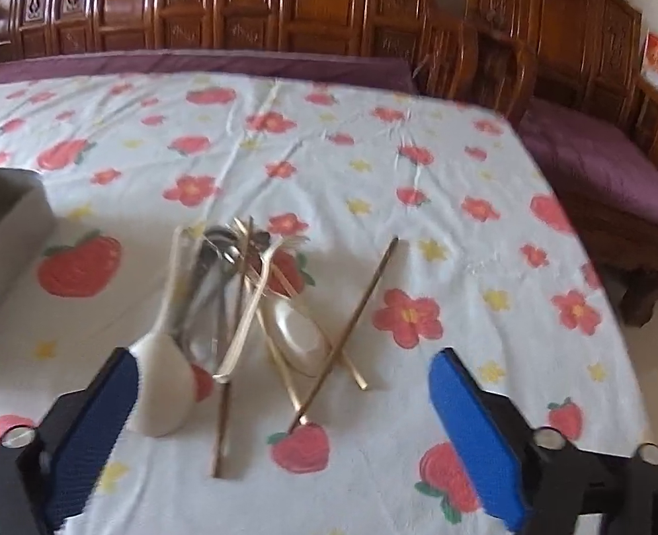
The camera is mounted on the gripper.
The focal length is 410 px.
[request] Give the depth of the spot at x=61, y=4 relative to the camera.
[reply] 1.058m.
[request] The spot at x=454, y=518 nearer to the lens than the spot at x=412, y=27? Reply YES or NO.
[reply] YES.
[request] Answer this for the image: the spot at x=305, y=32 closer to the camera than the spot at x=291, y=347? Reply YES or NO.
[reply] NO.
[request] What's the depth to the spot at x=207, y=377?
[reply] 0.245m.
